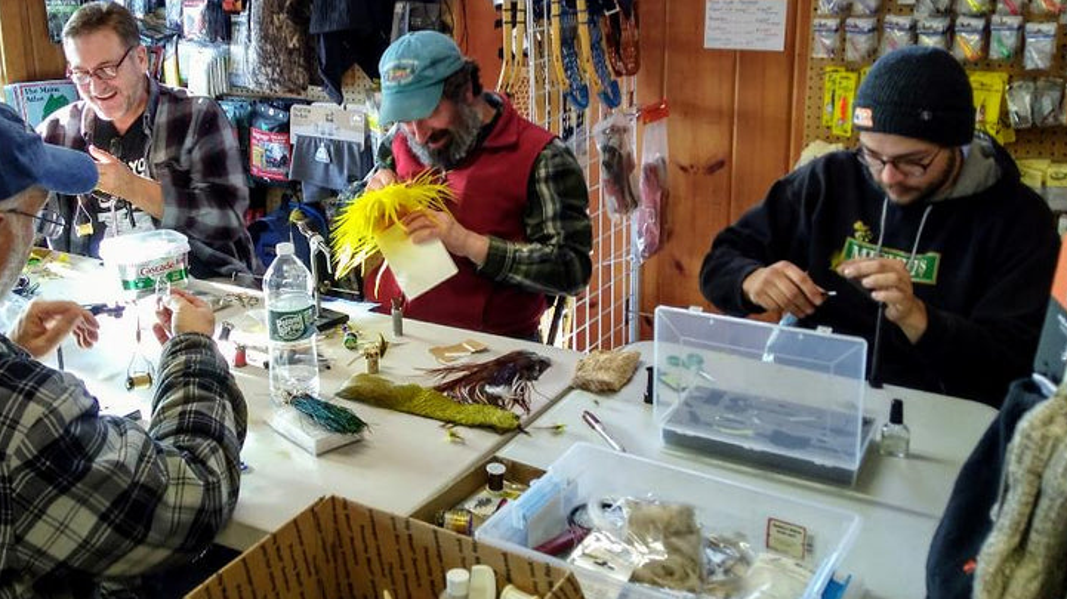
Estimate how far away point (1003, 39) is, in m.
3.062
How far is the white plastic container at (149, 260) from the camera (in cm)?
245.9
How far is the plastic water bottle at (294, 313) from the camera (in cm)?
208.2
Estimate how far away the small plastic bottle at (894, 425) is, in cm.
172.0
